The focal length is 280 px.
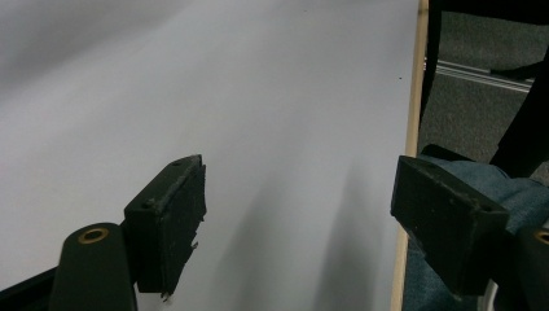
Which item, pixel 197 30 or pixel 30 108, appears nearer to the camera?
pixel 30 108

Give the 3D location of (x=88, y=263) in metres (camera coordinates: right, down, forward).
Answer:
(-0.037, 0.022, 0.056)

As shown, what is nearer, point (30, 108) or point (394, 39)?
point (30, 108)

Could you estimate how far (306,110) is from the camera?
17.2cm

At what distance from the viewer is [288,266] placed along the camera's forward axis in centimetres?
12.1

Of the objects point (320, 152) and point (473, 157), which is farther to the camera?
point (473, 157)

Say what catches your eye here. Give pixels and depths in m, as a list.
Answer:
- jeans-clad knee [518,195]: 0.240 m

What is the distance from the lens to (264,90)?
0.597 feet

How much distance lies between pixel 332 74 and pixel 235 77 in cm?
6.5

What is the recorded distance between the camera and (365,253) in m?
0.12

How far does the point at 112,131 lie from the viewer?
0.16 m

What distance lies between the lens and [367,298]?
11.4 centimetres

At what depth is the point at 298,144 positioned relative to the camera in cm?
15.8

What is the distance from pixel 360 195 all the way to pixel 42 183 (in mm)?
164

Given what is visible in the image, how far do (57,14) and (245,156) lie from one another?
22.1 cm

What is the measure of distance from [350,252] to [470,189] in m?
0.06

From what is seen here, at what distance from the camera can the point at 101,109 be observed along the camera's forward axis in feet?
0.57

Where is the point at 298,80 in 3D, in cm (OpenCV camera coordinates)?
(1.6, -4.9, 18.6)
